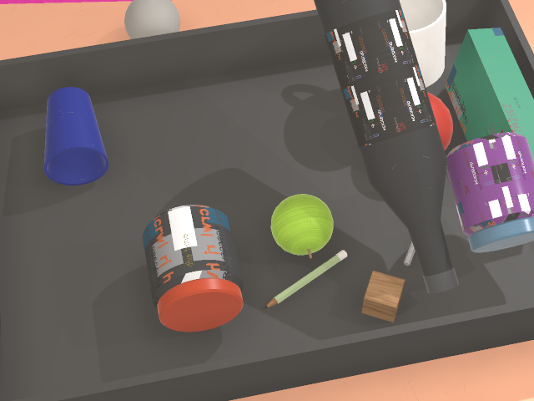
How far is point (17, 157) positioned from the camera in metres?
1.055

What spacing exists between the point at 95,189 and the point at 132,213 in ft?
0.171

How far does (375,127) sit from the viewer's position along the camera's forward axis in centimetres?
87.6

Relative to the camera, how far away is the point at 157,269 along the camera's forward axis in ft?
2.930

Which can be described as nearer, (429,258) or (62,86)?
(429,258)

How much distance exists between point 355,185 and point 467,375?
23.5 cm

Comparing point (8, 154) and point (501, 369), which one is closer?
point (501, 369)

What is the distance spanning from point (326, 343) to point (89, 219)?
306mm

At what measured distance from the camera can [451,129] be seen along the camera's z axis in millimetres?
1003

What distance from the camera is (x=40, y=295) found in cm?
96.0

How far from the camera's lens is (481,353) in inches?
36.28

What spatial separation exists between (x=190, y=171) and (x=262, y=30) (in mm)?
178

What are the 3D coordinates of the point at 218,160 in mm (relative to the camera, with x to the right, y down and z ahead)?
(-53, -43, 1048)

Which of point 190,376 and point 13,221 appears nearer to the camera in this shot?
point 190,376

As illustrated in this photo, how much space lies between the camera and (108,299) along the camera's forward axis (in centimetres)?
95.7

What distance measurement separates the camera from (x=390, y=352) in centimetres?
88.4

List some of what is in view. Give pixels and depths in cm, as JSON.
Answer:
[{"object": "jar", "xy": [494, 190], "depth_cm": 87.0}, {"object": "bottle", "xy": [392, 122], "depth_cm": 87.0}]

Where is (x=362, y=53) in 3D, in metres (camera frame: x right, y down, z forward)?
(0.086, -0.132, 0.870)
